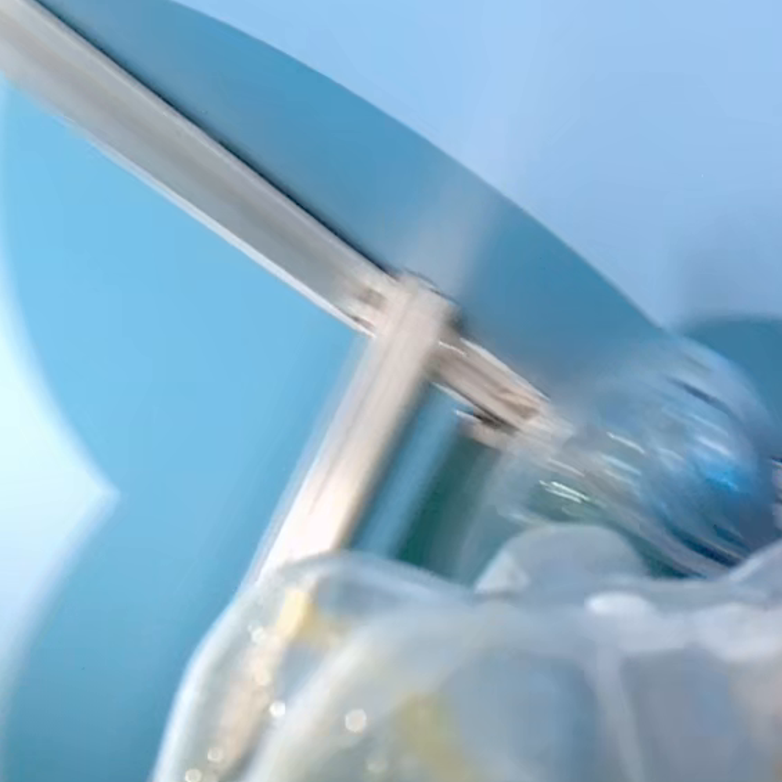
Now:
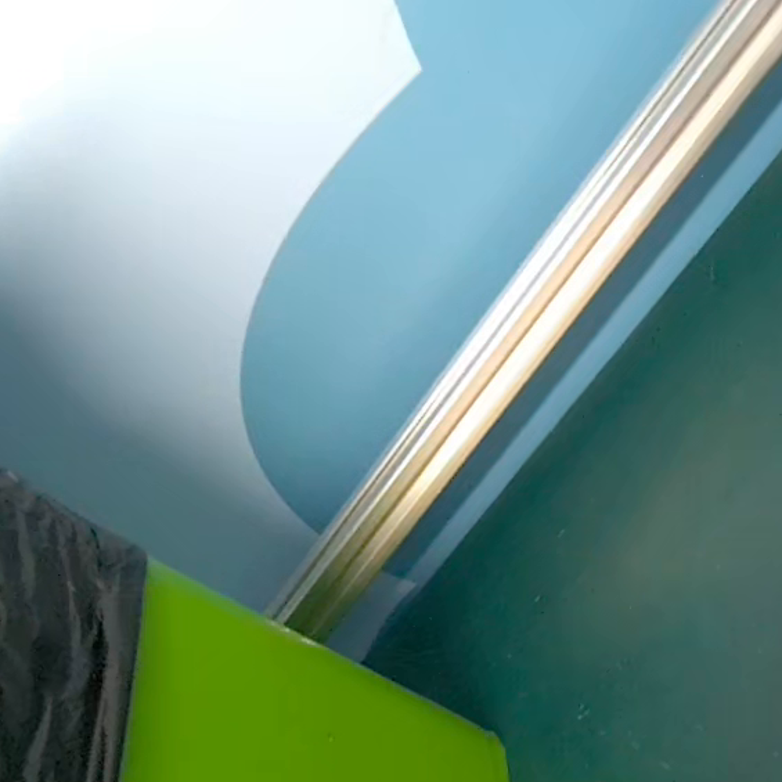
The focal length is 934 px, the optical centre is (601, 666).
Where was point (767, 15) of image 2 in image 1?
[380, 386]
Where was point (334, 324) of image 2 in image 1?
[75, 704]
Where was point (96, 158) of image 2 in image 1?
out of view
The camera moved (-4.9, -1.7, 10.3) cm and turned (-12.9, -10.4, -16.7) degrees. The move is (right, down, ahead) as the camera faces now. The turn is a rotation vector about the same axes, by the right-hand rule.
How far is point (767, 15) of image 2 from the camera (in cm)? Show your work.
Match in image 1: (380, 386)
Lens distortion: small, but non-square pixels can throw off triangulation
Depth by eye ≈ 46.1 cm
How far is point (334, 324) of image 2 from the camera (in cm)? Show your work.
Match in image 1: (75, 704)
Lens distortion: small, but non-square pixels can throw off triangulation
Depth by eye ≈ 52.6 cm
